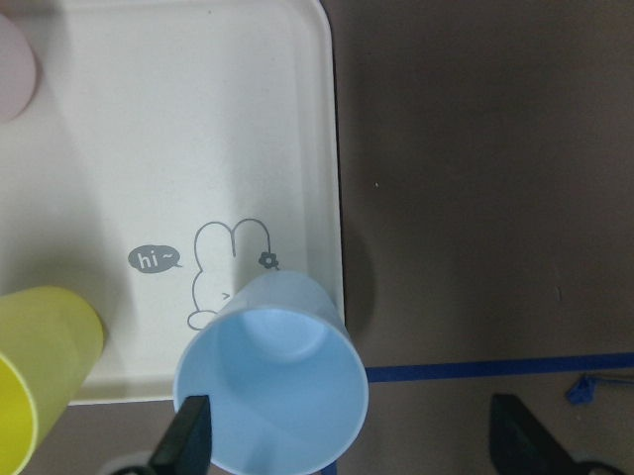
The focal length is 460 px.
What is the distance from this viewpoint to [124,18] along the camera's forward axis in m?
0.227

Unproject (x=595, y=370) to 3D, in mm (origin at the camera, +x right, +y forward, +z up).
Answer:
(166, 275, -79)

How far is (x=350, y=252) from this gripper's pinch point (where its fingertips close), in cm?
10.9

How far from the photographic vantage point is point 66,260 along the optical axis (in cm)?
25.3

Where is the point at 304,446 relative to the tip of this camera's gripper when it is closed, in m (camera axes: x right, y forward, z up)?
(-0.019, 0.039, -0.032)

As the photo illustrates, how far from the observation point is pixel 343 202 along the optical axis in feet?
0.822

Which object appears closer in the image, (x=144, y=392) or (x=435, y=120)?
(x=435, y=120)

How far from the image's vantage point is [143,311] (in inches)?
10.27

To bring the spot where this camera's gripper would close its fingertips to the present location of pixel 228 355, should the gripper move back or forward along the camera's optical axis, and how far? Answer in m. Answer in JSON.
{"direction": "forward", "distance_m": 0.073}

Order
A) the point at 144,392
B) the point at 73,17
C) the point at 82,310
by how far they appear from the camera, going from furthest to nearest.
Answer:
the point at 144,392
the point at 82,310
the point at 73,17

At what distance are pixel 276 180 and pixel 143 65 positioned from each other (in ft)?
0.288

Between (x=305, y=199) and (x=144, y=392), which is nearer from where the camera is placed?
(x=305, y=199)

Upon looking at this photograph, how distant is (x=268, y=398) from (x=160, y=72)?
17.3 cm

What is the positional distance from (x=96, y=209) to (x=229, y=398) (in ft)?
0.405

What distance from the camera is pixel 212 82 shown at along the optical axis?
0.767ft

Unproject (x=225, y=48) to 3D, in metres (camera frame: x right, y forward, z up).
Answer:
(-0.047, 0.230, 0.096)

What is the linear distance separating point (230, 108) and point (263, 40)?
0.037 m

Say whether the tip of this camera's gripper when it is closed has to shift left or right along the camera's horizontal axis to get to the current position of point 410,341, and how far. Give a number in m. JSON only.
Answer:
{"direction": "right", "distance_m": 0.041}

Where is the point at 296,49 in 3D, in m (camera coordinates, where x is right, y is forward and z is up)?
(-0.011, 0.230, 0.095)

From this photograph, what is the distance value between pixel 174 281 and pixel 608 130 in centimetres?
24.9

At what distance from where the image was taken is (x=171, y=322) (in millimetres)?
263

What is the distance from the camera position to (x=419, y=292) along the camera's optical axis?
0.263 meters

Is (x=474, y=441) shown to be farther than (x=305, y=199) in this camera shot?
Yes

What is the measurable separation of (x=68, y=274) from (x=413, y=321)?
196 millimetres

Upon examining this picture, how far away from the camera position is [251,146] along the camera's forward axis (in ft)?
0.792

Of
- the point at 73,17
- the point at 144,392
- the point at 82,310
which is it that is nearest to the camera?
the point at 73,17

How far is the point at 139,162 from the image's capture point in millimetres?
242
